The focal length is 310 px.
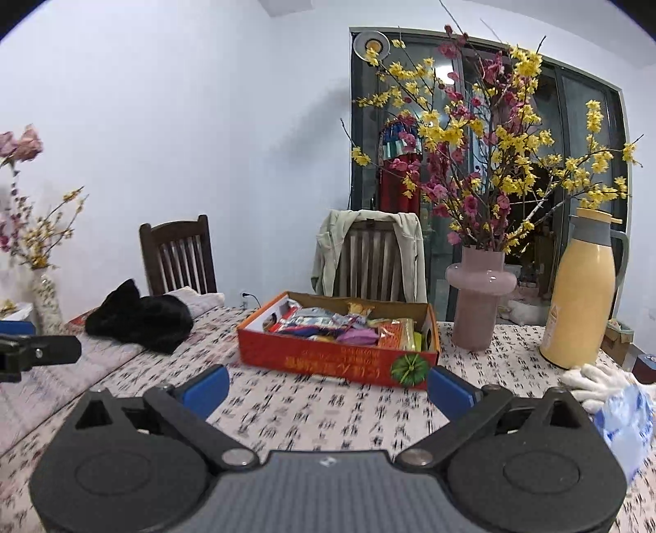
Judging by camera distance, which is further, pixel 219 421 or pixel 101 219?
pixel 101 219

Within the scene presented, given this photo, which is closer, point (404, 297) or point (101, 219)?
point (101, 219)

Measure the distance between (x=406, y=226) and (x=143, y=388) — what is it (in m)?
1.197

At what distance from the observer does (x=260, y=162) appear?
5.932ft

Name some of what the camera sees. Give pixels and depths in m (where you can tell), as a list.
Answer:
- blue plastic bag (627, 418)
- yellow thermos (582, 299): 0.414 m

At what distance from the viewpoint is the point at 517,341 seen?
575 mm

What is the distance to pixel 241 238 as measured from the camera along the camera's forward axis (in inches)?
65.79

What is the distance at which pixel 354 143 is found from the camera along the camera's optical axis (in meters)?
1.824

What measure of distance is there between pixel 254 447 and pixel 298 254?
5.687ft

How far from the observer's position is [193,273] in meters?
1.196

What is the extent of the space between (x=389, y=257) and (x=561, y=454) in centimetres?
137.6

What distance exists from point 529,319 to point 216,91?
9.764 feet

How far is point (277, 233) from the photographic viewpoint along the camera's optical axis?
1.955 metres

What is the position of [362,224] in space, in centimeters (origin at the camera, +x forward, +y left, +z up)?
(139.4, -15.2, 33.3)

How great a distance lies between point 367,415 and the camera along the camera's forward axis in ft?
1.260

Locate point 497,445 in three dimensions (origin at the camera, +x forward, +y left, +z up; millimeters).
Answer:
(54, -37, -33)

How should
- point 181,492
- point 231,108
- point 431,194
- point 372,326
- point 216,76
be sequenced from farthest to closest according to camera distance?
point 231,108
point 216,76
point 372,326
point 431,194
point 181,492

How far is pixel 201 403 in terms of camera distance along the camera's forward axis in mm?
104
